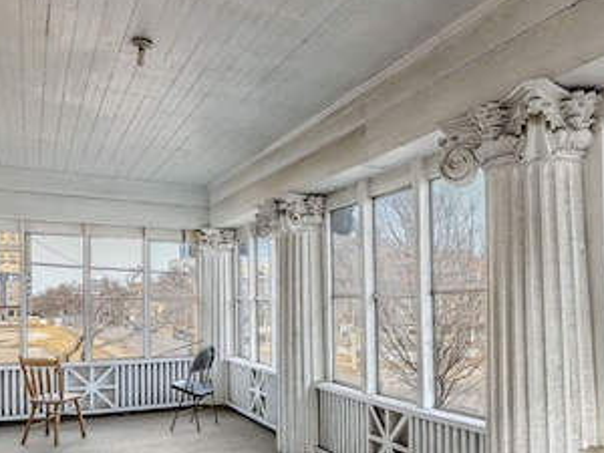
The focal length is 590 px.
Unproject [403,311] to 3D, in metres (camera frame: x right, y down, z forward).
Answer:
(0.74, 0.63, 4.24)

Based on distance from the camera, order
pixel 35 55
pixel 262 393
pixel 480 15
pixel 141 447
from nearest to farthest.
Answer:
pixel 480 15 → pixel 35 55 → pixel 141 447 → pixel 262 393

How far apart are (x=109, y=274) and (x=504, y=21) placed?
5.97m

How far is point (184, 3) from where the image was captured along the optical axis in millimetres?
3128

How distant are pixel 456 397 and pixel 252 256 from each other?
391cm

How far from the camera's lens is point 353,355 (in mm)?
4865

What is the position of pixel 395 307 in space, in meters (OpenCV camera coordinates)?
(0.70, 0.61, 4.35)

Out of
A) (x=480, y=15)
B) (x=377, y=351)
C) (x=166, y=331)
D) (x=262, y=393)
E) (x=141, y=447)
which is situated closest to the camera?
(x=480, y=15)

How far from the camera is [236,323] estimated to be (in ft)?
25.3

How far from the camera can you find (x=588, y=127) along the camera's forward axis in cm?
274

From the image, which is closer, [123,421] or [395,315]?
[395,315]

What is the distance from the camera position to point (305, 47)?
360 centimetres

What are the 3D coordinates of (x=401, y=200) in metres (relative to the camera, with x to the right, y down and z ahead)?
(0.75, -0.18, 4.43)

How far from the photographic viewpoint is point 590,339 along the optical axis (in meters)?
2.61

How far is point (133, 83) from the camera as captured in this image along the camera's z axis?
167 inches

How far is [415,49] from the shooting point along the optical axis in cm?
356

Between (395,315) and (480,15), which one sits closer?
(480,15)

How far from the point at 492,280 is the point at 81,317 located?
5.85 m

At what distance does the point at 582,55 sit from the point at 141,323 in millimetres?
6381

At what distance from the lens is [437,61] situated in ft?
11.4

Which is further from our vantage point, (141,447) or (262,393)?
(262,393)

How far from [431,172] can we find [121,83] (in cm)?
218

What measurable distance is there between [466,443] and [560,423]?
3.06 ft
